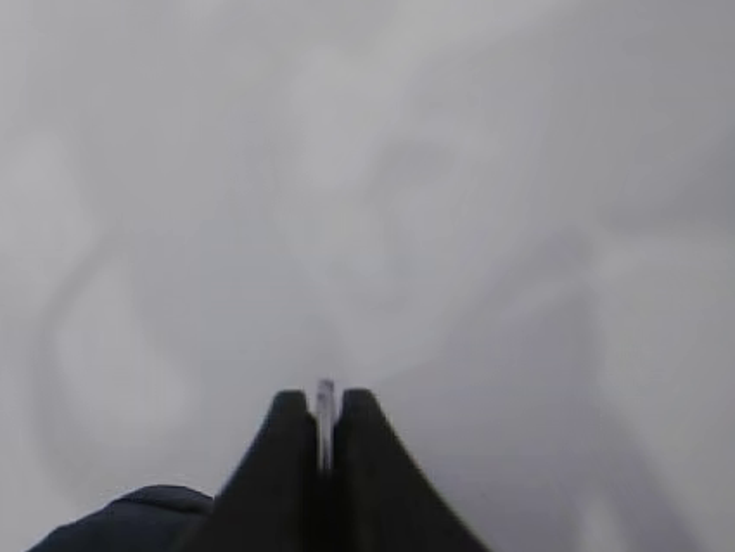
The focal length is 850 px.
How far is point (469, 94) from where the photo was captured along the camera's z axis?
1.017ft

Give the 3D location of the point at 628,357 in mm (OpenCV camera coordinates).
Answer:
(78, 24, 260)

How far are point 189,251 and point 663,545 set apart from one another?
0.627ft

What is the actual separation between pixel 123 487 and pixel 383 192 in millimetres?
140

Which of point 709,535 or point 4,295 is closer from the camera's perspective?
point 709,535

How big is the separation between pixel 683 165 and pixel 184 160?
18.6 cm

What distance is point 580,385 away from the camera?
26.1cm

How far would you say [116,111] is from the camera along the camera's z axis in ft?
1.179

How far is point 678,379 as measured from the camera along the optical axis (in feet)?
0.831

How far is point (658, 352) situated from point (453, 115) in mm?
110

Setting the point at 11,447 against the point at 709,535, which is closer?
the point at 709,535

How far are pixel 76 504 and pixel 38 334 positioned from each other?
71mm

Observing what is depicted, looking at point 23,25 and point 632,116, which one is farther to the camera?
point 23,25

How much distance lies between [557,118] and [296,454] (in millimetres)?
225

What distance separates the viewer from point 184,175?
1.105 ft

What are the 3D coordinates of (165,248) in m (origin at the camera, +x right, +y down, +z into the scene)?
(-0.079, -0.011, 0.328)

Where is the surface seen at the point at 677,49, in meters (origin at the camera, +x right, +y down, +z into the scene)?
(0.104, -0.076, 0.291)

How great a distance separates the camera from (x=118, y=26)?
0.378 metres

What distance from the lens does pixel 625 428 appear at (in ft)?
0.832

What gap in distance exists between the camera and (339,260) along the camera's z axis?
30.2 cm

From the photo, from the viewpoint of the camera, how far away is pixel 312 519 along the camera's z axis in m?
0.094
